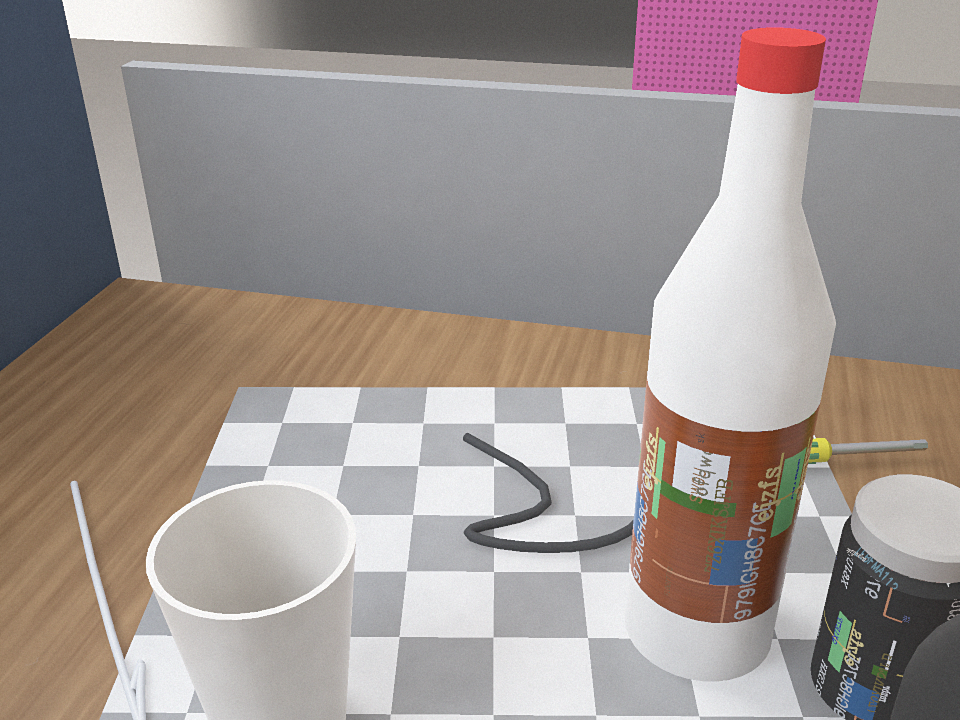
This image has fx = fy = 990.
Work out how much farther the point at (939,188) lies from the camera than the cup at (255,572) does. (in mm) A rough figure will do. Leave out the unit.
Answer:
295
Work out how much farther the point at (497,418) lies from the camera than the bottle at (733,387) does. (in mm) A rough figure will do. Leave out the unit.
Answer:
285
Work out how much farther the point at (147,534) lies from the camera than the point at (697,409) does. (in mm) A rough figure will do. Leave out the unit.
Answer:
172
